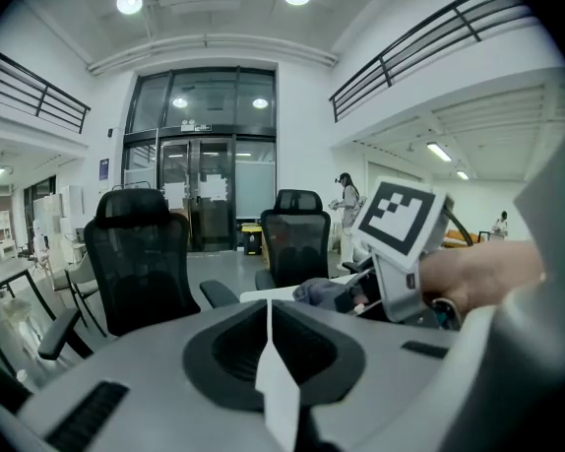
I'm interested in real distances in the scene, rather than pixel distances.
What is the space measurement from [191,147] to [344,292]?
344.4 centimetres

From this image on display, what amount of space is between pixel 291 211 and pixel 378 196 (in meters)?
0.899

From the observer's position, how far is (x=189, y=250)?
278.7 centimetres

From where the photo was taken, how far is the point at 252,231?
282.3 centimetres

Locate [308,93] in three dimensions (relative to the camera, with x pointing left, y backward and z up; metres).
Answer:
(-0.642, -2.692, 2.988)

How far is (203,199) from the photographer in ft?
9.007

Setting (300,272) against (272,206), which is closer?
(300,272)

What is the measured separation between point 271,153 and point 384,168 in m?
3.194

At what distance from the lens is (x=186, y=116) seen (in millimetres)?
2332

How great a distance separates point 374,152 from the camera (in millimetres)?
3401

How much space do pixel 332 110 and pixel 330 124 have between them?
390 mm

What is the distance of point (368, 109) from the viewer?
1.847 meters

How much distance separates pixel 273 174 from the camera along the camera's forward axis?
312.1cm

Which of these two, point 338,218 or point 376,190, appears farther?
point 338,218

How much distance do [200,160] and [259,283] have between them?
297.7cm

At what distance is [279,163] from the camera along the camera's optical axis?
2897 mm

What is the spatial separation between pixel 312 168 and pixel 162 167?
3125 millimetres

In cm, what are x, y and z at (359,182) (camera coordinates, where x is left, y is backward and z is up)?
(-190.3, -339.7, 105.8)

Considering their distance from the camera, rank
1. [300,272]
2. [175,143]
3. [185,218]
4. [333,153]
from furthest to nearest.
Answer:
[333,153] → [175,143] → [300,272] → [185,218]

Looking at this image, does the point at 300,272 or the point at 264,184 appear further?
the point at 264,184

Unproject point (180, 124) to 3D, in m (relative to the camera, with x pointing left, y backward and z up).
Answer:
(2.072, -2.325, 2.139)

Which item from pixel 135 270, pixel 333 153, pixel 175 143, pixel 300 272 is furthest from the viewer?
pixel 333 153

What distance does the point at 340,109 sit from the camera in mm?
2702
